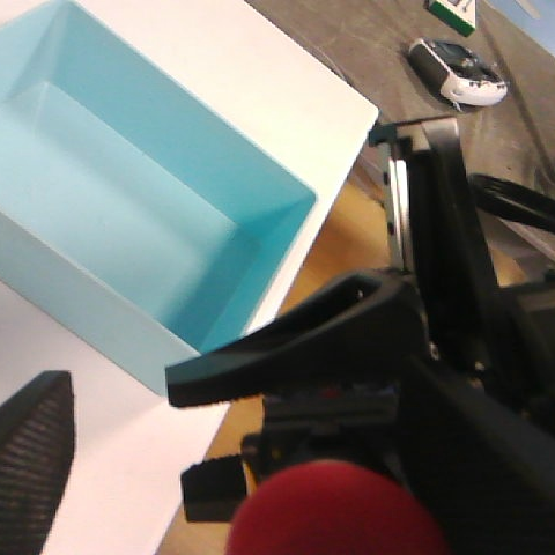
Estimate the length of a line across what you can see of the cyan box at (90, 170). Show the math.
Real span ~ 25.0 cm
Edge pixels: (8, 283), (163, 72)
Span in the image = sqrt((163 - 8)**2 + (283 - 72)**2) = 262 px
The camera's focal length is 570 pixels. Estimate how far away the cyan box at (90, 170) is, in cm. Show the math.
Distance from the camera = focal length * real span / span in the image = 570 * 25.0 / 262 = 54.4 cm
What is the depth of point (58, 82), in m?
0.608
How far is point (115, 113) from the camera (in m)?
0.612
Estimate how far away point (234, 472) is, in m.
0.172
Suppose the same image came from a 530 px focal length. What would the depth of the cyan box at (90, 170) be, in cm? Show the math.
Distance from the camera = focal length * real span / span in the image = 530 * 25.0 / 262 = 50.6 cm
